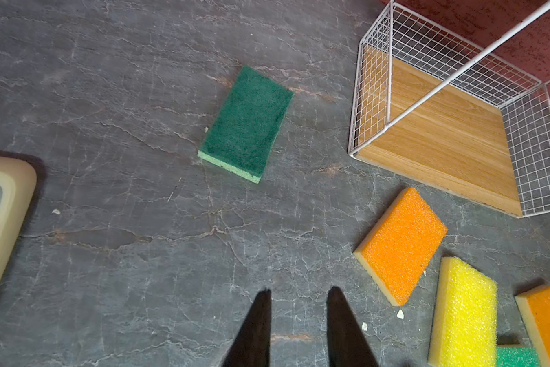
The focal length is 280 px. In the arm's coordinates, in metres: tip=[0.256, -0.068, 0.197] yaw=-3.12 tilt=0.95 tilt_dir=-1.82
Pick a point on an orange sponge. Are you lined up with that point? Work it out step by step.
Orange sponge: at (396, 251)
Going straight down, the gripper lands at: (224, 293)
Gap right in the picture ≈ 0.183 m
Gap up in the picture ≈ 0.038 m
Picture right, in the arm's axes = (cos(yaw), sin(yaw)) = (cos(-3.12), sin(-3.12)) = (-1.000, -0.022)
Picture up, in the arm's axes = (-sin(yaw), cos(yaw)) = (0.022, -1.000)
Move = gap right × picture right + gap up × picture up = 0.183 × (-1.000, -0.022) + 0.038 × (0.022, -1.000) = (-0.182, -0.042) m
New position = tip + move = (0.256, -0.068) + (-0.182, -0.042) = (0.074, -0.110) m
Distance to move = √((-0.182)² + (-0.042)²) = 0.187 m
Lined up (within 0.02 m)? 0.187 ≥ 0.02, so no
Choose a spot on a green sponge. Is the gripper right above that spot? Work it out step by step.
Green sponge: at (238, 142)
Going straight down, the gripper lands at: (224, 293)
Gap right in the picture ≈ -0.002 m
Gap up in the picture ≈ 0.135 m
Picture right, in the arm's axes = (cos(yaw), sin(yaw)) = (cos(-3.12), sin(-3.12)) = (-1.000, -0.022)
Picture up, in the arm's axes = (-sin(yaw), cos(yaw)) = (0.022, -1.000)
Move = gap right × picture right + gap up × picture up = -0.002 × (-1.000, -0.022) + 0.135 × (0.022, -1.000) = (0.005, -0.135) m
New position = tip + move = (0.256, -0.068) + (0.005, -0.135) = (0.261, -0.203) m
Distance to move = √(0.005² + (-0.135)²) = 0.135 m
Lined up (within 0.02 m)? 0.135 ≥ 0.02, so no
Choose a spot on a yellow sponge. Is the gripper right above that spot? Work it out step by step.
Yellow sponge: at (463, 349)
Going straight down, the gripper lands at: (224, 293)
Gap right in the picture ≈ 0.254 m
Gap up in the picture ≈ -0.053 m
Picture right, in the arm's axes = (cos(yaw), sin(yaw)) = (cos(-3.12), sin(-3.12)) = (-1.000, -0.022)
Picture up, in the arm's axes = (-sin(yaw), cos(yaw)) = (0.022, -1.000)
Move = gap right × picture right + gap up × picture up = 0.254 × (-1.000, -0.022) + (-0.053) × (0.022, -1.000) = (-0.255, 0.047) m
New position = tip + move = (0.256, -0.068) + (-0.255, 0.047) = (0.001, -0.021) m
Distance to move = √((-0.255)² + 0.047²) = 0.259 m
Lined up (within 0.02 m)? 0.259 ≥ 0.02, so no
